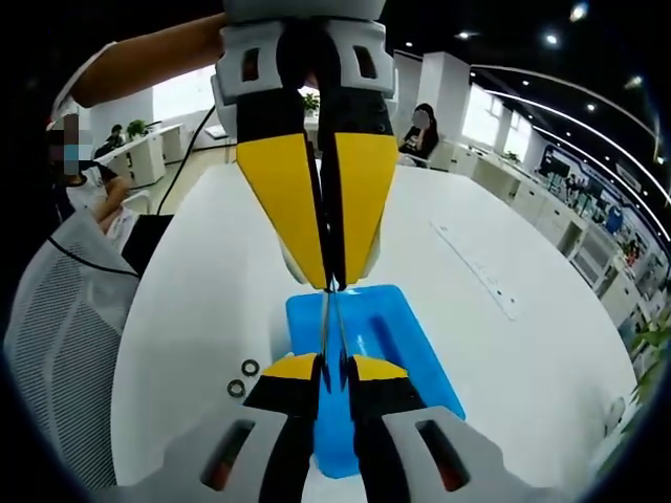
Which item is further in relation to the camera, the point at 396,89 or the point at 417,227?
the point at 417,227

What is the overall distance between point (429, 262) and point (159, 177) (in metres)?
3.715

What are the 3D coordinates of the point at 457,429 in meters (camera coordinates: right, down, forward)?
(0.036, 0.052, 0.044)

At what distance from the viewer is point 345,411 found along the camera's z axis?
0.562 feet

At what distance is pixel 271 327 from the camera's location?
0.775 ft

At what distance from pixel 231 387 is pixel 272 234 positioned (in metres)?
0.262

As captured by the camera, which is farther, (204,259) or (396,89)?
(204,259)

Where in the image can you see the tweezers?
[325, 322]

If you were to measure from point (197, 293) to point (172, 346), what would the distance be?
8.4 cm

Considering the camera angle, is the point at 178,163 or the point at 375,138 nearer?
the point at 375,138

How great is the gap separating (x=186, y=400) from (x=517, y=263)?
642 mm

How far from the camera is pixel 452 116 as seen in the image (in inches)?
130.34

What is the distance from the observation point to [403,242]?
0.399m

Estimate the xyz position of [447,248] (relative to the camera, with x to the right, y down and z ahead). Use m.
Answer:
(0.217, -0.015, 0.404)

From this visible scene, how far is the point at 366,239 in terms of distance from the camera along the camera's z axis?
0.066 metres

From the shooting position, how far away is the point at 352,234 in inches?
2.57

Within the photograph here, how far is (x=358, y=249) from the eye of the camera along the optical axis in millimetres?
66

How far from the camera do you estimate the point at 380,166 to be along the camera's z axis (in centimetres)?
6.4
